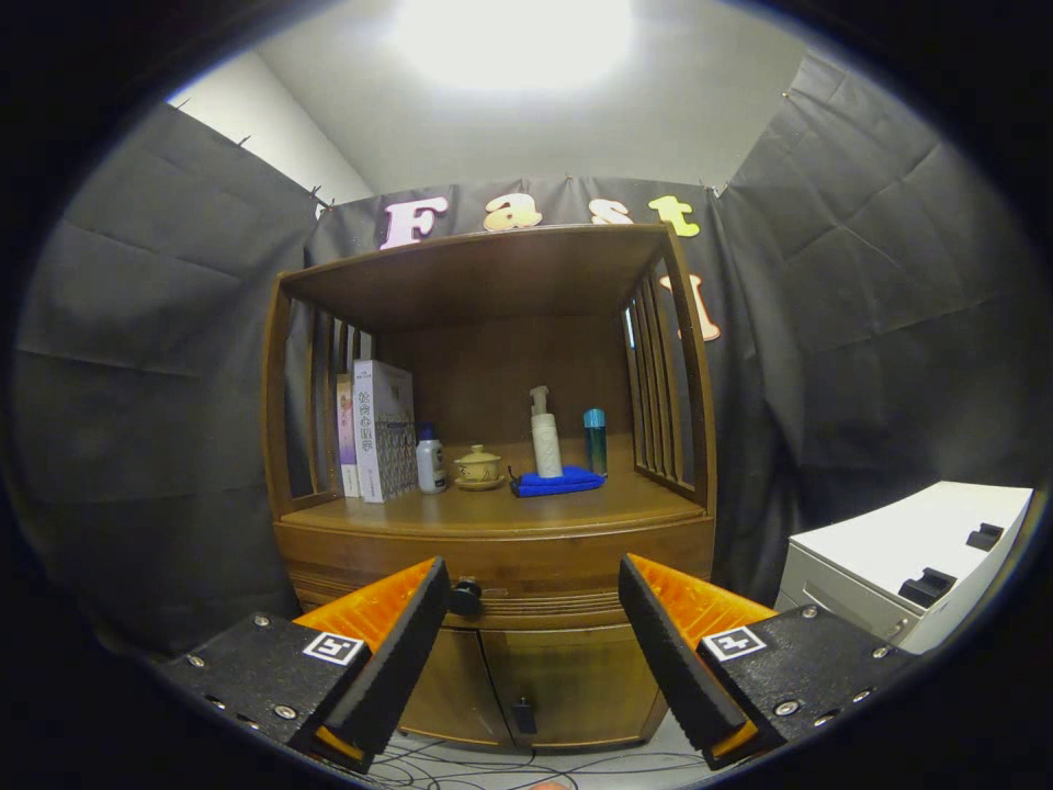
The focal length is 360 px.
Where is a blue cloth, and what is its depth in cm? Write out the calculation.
Pixel: (532, 486)
Edge pixels: (511, 487), (598, 475)
Size in the image = √((598 - 511)² + (487 - 475)²) = 88 px
Actual size ≈ 13.3 cm
Depth = focal length × actual size / size in the image = 360 × 13.3 / 88 = 54.4 cm
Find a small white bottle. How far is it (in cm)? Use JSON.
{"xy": [429, 448], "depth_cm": 56.9}
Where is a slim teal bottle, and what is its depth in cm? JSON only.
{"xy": [595, 424], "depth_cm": 59.2}
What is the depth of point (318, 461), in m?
0.49
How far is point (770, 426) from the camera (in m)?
1.00
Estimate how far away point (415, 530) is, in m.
0.36
